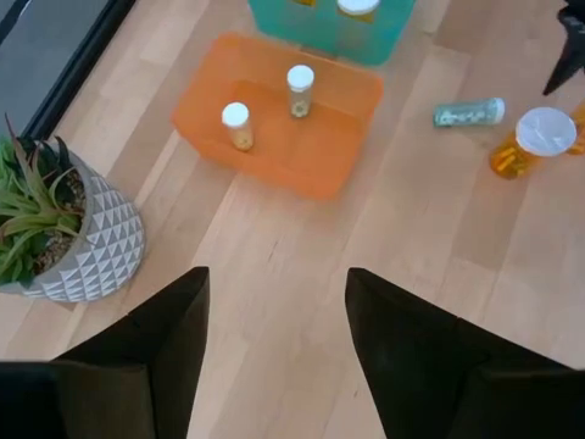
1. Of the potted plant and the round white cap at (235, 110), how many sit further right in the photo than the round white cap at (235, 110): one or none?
none
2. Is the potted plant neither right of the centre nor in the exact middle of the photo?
yes
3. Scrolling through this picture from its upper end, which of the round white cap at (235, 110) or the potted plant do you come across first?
the round white cap
